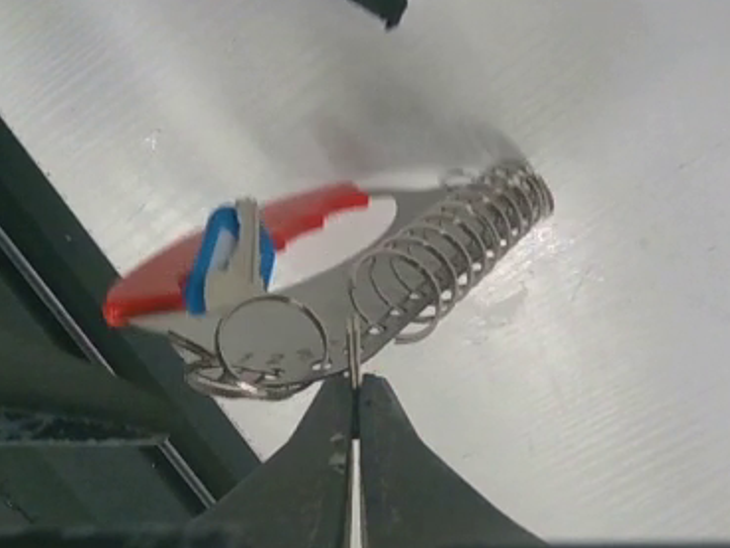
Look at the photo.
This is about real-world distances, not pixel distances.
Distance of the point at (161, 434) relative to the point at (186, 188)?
Straight line: 16.7 cm.

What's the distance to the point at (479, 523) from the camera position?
I'd estimate 7.9 cm.

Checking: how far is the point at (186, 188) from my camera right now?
Looks like 29.0 cm.

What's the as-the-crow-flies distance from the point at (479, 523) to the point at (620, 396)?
About 24.2 cm, straight-line.

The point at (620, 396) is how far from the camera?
30.3 cm, roughly.

